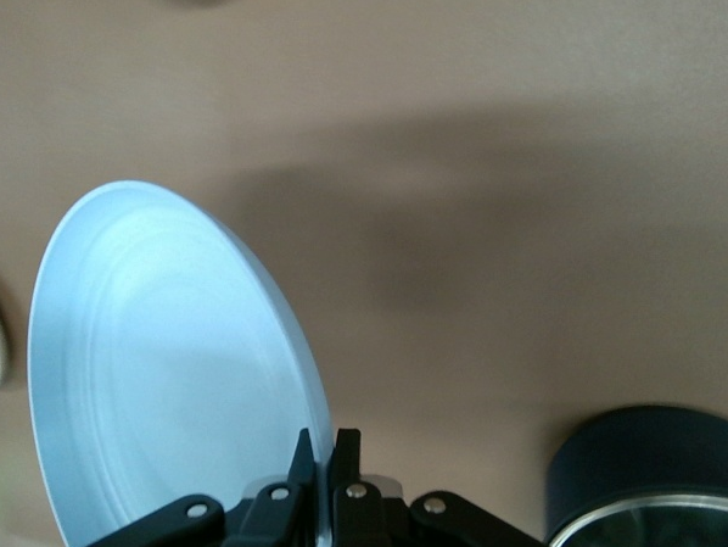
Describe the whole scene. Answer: A black gripper holds a pale blue plate by its edge, with the plate tilted up on the left. Behind it is a plain beige surface with soft shadows across it. A dark round object with a shiny metallic rim is partly visible in the lower right corner, and a bit of something pale shows at the left edge.
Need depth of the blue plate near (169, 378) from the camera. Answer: 8.5 in
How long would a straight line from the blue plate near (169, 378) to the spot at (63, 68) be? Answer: 12.5 in
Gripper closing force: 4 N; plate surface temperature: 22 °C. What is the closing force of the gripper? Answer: The gripper's closing force is 4 N.
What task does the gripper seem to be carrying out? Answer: It seems to be picking up or moving a plate by its rim.
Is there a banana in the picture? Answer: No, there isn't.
